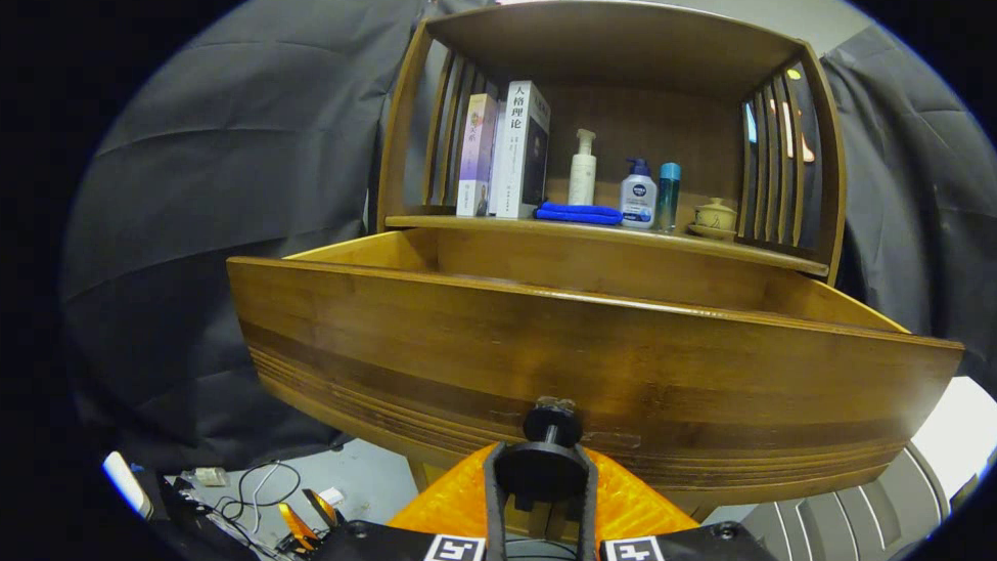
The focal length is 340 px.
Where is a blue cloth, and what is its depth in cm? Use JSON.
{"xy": [579, 213], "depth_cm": 50.2}
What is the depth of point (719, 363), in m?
0.130
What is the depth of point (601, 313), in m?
0.133
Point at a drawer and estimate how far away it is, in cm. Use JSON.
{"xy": [592, 376], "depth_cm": 14.4}
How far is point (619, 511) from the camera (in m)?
0.088
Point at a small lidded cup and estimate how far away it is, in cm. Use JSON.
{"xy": [714, 216], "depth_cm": 51.7}
